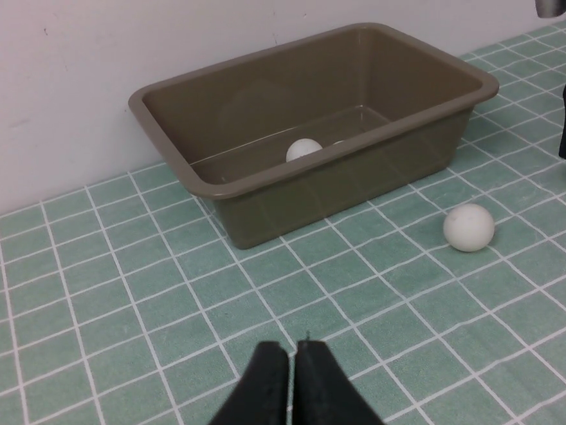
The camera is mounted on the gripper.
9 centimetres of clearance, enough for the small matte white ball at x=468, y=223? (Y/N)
Y
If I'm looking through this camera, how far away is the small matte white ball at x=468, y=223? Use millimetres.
476
